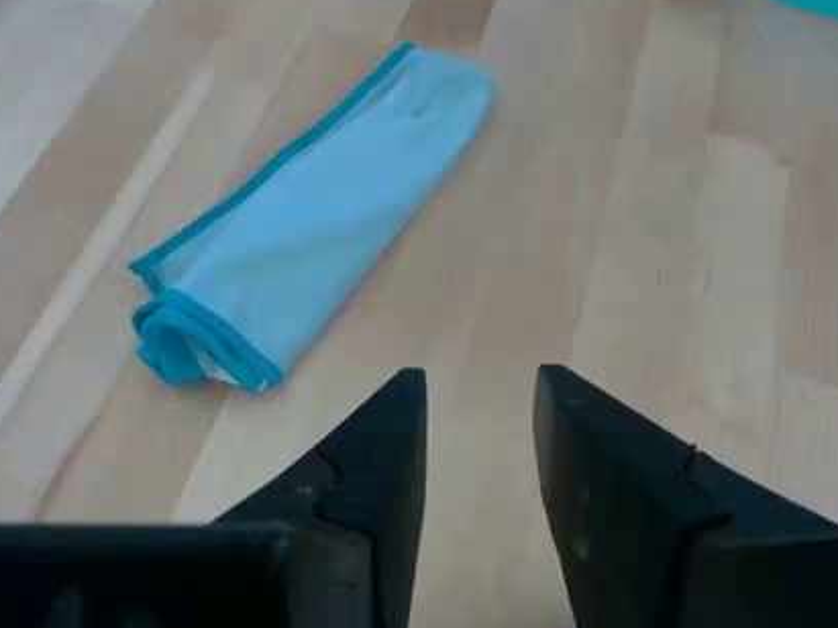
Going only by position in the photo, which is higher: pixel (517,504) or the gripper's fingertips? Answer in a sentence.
In the photo, the gripper's fingertips appear higher than pixel (517,504).
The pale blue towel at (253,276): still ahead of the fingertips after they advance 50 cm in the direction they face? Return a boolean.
false
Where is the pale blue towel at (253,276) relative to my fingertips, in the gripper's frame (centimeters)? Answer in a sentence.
It's 8.7 cm to the left, 4.8 cm down and 19.8 cm forward in the gripper's frame.
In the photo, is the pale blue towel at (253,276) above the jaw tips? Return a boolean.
True.
